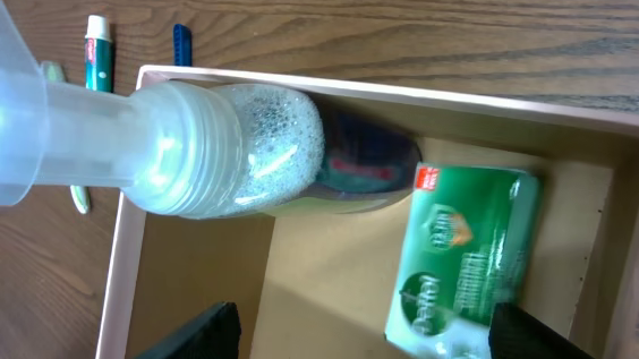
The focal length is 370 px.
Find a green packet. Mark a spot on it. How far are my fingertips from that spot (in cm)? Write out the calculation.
Where the fingertips would meet: pixel (358, 324), depth ≈ 9.5 cm
Green packet: pixel (461, 270), depth ≈ 15.5 cm
Forward = object depth - fingertip depth = 15.5 - 9.5 = 6.0 cm
Right of the fingertips ≈ 4.3 cm
Down from the fingertips ≈ -0.1 cm
Distance = √(forward² + right² + down²) = √(6.0² + 4.3² + (-0.1)²) = 7.4 cm
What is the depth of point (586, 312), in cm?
15.9
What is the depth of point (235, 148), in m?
0.113
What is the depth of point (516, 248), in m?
0.152
